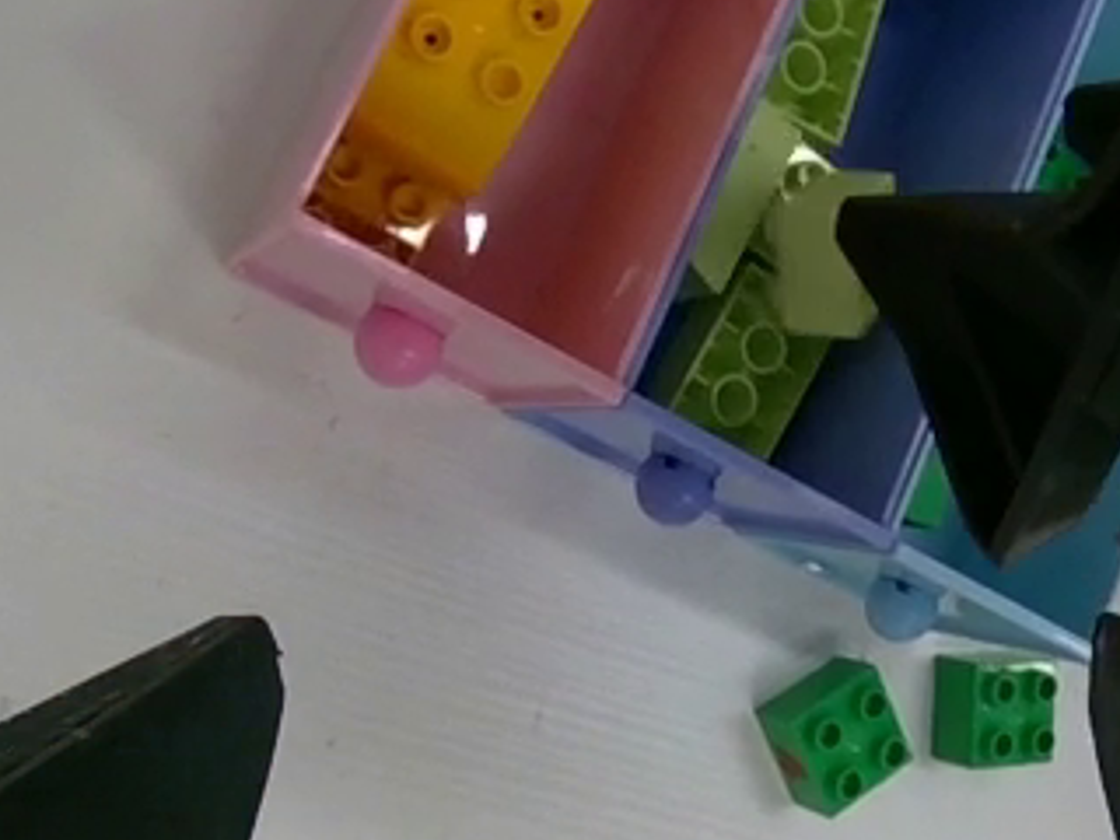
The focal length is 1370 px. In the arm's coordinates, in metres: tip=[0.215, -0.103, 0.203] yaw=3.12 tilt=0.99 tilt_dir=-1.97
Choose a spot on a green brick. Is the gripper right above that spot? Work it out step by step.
Green brick: pixel (838, 740)
Where the gripper would land: (292, 568)
Error right in the image ~ 0.140 m
Error up in the image ~ -0.049 m
Image right, in the arm's axes = (cos(yaw), sin(yaw)) = (cos(3.12), sin(3.12)) = (-1.000, 0.022)
Image up, in the arm's axes = (-sin(yaw), cos(yaw)) = (-0.022, -1.000)
Move = error right * image right + error up * image up = 0.140 * (-1.000, 0.022) + (-0.049) * (-0.022, -1.000) = (-0.139, 0.052) m
Goal = tip + move = (0.215, -0.103) + (-0.139, 0.052) = (0.076, -0.051) m
Distance to move = sqrt((-0.139)**2 + 0.052**2) = 0.148 m
Lined up (within 0.02 m)? 0.148 >= 0.02, so no
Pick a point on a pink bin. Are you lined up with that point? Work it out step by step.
Pink bin: pixel (533, 299)
Where the gripper would land: (292, 568)
Error right in the image ~ 0.059 m
Error up in the image ~ 0.066 m
Image right, in the arm's axes = (cos(yaw), sin(yaw)) = (cos(3.12), sin(3.12)) = (-1.000, 0.022)
Image up, in the arm's axes = (-sin(yaw), cos(yaw)) = (-0.022, -1.000)
Move = error right * image right + error up * image up = 0.059 * (-1.000, 0.022) + 0.066 * (-0.022, -1.000) = (-0.060, -0.065) m
Goal = tip + move = (0.215, -0.103) + (-0.060, -0.065) = (0.155, -0.168) m
Distance to move = sqrt((-0.060)**2 + (-0.065)**2) = 0.088 m
Lined up (within 0.02 m)? 0.088 >= 0.02, so no
